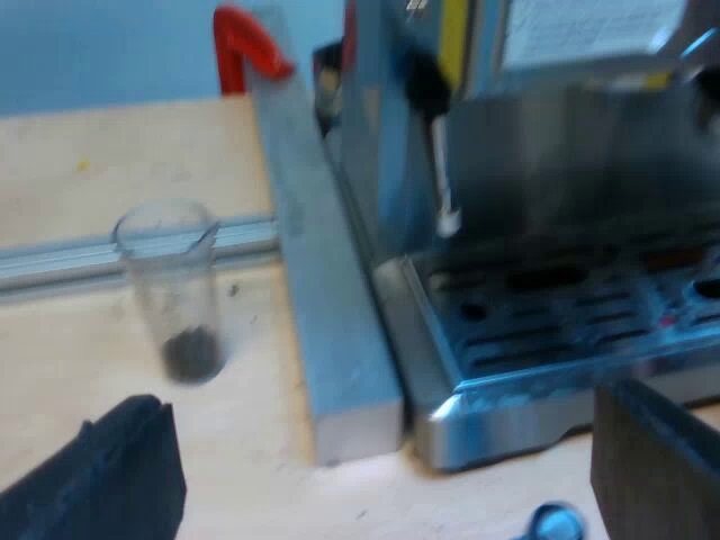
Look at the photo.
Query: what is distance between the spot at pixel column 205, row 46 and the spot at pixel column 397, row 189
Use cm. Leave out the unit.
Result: 88
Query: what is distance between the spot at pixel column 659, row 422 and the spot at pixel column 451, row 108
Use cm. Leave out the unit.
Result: 31
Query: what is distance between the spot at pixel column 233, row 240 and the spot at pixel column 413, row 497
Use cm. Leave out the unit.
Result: 23
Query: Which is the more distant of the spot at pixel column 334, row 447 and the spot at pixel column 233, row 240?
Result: spot at pixel column 233, row 240
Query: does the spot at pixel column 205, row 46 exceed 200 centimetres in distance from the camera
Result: no
